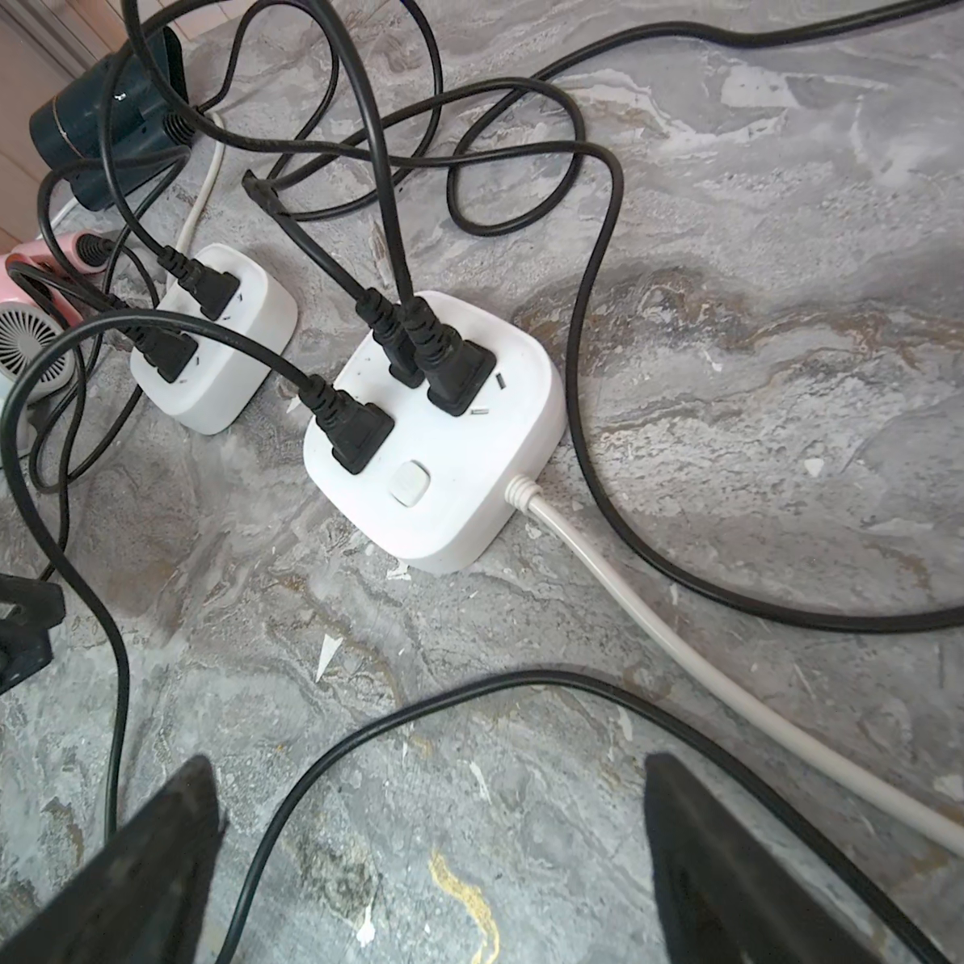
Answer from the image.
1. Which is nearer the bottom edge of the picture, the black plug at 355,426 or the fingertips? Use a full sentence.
The fingertips are nearer the bottom of the picture than the black plug at 355,426.
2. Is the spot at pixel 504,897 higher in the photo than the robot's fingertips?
No.
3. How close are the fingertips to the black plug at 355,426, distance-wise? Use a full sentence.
The distance separating the black plug at 355,426 from the fingertips is 0.146 metres.
